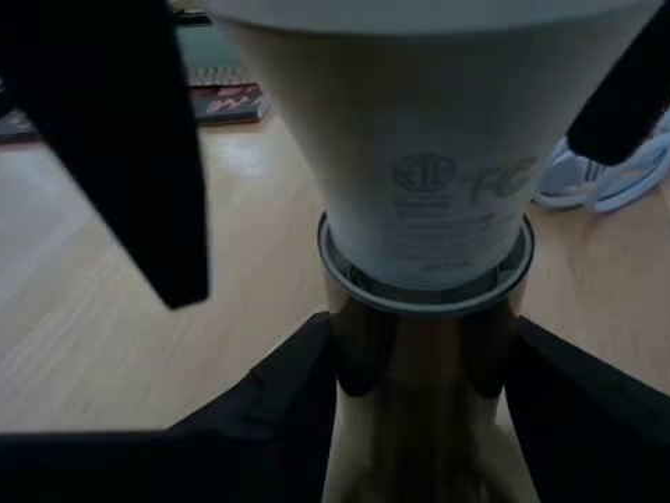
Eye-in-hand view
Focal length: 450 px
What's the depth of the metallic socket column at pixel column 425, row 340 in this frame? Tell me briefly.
Maybe 3.0 inches.
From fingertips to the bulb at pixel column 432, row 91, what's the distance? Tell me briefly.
2.9 inches in a straight line.
